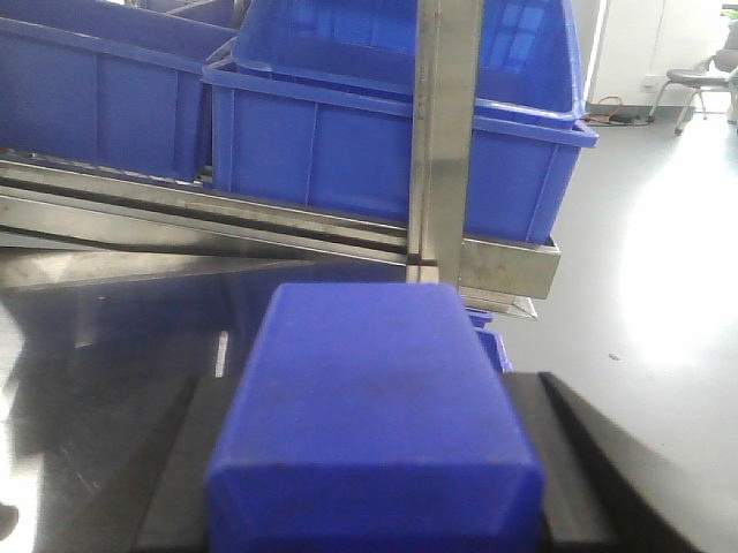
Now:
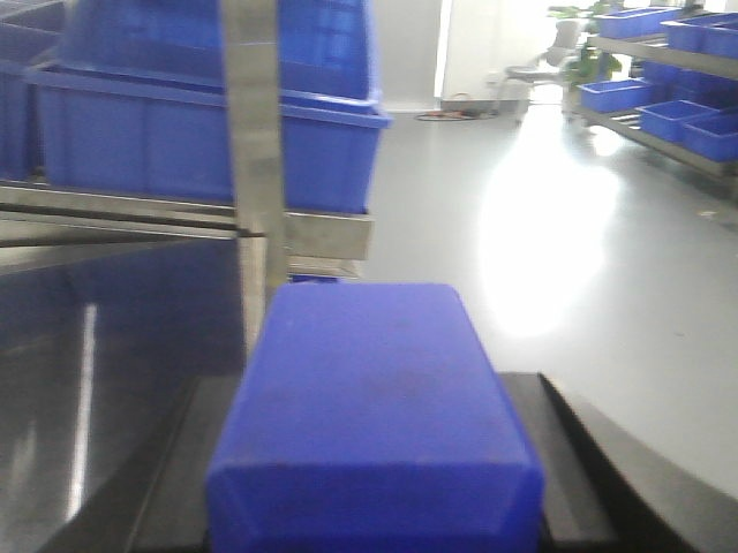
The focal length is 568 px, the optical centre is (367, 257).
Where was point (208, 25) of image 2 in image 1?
[381, 23]
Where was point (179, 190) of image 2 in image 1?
[344, 204]
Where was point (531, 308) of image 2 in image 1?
[696, 349]
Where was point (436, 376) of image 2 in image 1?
moved
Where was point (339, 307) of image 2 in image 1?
moved
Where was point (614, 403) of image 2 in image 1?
out of view
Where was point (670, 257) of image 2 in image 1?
out of view
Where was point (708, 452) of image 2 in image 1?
out of view
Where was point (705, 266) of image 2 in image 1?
out of view
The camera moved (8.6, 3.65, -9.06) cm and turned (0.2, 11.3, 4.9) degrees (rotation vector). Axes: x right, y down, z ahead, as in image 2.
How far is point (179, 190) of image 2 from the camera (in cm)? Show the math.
Same point in image 1: (344, 204)
Lens distortion: small
With the camera's turn undone = (344, 204) rotated by (-0.2, -11.3, -4.9) degrees = (225, 212)
Parallax in x = 225 − 179 = 46 px
Pixels from centre = 225 − 367 = -142 px
Depth = (focal length × move right − pixels from centre × move ahead) / parallax = (568 × 8.6 − (-142) × (-9.06)) / 46 = (4884.8 − 1286.52) / 46 = 3598.28 / 46 = 78.2 cm
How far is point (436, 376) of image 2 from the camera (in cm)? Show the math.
Same point in image 1: it moved, so can't triangulate
Estimated depth ≈ 8.9 cm
